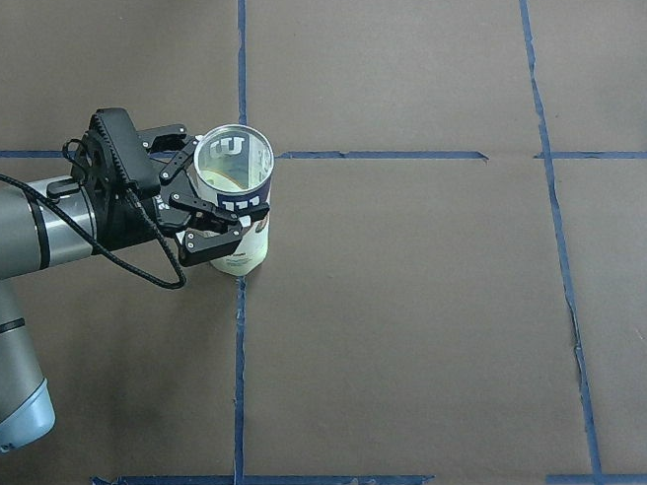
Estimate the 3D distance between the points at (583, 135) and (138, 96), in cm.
59.1
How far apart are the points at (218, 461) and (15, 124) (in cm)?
50.4
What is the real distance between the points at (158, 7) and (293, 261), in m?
0.422
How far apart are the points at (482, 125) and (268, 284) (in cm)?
36.1
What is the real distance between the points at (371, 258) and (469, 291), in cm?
12.4
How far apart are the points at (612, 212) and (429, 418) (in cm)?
35.7
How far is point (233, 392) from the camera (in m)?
0.789
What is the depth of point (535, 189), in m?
0.887
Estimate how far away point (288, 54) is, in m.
0.954
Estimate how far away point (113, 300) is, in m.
0.825
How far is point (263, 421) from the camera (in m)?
0.779
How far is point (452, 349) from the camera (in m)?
0.813
